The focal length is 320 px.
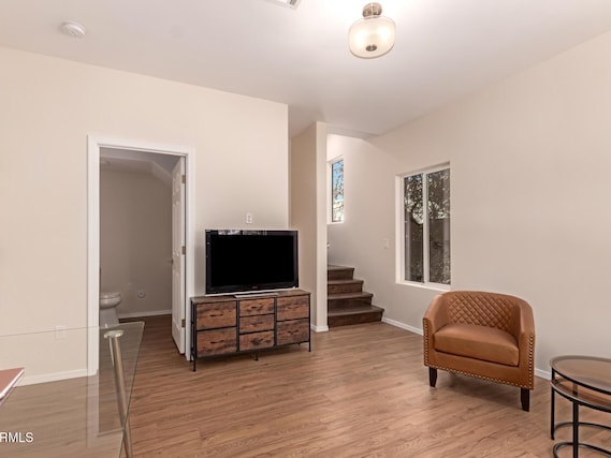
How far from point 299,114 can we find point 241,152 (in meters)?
1.07

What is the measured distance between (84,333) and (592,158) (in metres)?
3.88

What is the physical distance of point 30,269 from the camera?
8.84ft

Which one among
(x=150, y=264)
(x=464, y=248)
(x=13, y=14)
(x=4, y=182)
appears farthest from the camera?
(x=150, y=264)

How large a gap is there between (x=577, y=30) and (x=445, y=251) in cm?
246

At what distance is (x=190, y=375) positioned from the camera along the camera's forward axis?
2.90 meters

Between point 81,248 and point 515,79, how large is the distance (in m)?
4.49

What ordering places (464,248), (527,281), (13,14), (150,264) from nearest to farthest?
(13,14), (527,281), (464,248), (150,264)

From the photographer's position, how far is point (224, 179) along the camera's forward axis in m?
3.51

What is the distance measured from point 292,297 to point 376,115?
261 cm

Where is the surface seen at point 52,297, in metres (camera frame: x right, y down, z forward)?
(-2.24, 0.61, 2.75)

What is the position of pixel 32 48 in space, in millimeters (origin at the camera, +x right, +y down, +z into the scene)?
(-2332, -1541, 2663)

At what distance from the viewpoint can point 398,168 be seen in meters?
4.62

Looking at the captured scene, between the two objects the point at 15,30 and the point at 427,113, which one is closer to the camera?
the point at 15,30

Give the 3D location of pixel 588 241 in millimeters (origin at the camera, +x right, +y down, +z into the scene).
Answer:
(2361, 107, 2676)

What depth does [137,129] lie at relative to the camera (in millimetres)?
3096

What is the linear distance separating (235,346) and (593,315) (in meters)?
3.14

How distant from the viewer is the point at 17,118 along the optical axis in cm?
269

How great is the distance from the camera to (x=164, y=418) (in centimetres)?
219

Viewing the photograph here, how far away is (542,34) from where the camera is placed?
2.55 metres

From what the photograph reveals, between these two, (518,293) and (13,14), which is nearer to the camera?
(13,14)

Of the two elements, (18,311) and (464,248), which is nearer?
(18,311)

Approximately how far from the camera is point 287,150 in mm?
3885
